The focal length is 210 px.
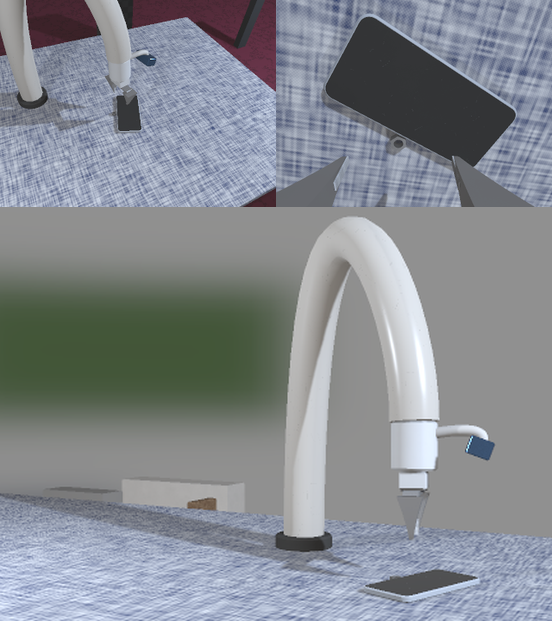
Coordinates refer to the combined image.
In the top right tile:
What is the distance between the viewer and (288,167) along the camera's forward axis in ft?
0.630

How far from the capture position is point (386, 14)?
0.147 m

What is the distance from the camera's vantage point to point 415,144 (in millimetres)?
189

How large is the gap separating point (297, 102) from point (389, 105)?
75 mm

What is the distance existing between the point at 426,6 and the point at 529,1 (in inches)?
3.01

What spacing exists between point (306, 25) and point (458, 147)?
6.11 inches

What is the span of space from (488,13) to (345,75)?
4.58 inches

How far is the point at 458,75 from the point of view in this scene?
6.25 inches

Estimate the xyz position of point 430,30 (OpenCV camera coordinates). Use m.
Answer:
(0.012, -0.055, 0.153)

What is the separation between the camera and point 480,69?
0.166 meters

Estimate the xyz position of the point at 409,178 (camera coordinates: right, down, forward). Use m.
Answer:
(-0.004, 0.072, 0.203)

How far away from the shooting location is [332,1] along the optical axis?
14.3 centimetres

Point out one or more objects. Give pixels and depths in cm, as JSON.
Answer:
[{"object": "nut", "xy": [397, 145], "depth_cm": 18.5}, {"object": "phone", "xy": [416, 93], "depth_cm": 16.2}]

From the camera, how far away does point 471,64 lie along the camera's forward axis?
164 mm

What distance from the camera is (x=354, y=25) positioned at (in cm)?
14.9
